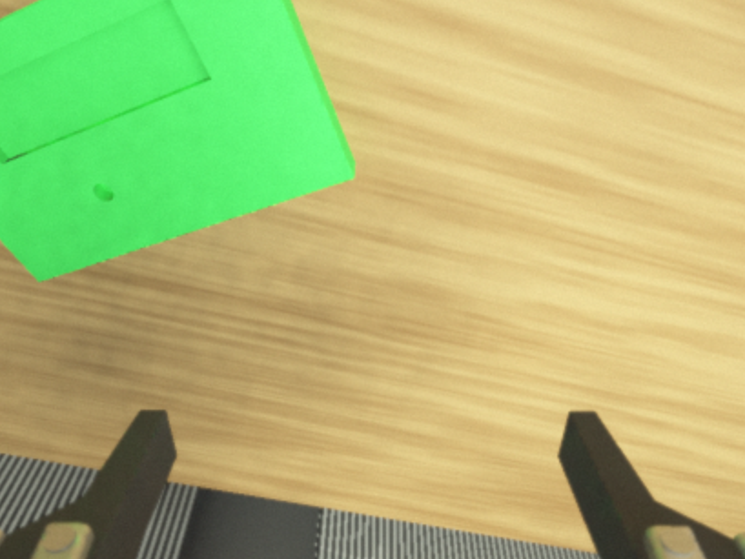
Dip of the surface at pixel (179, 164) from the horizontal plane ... 0 deg
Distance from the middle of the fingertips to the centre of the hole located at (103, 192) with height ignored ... 81 mm
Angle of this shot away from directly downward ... 37 deg
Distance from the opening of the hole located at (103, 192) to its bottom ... 5 mm
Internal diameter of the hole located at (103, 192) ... 6 mm
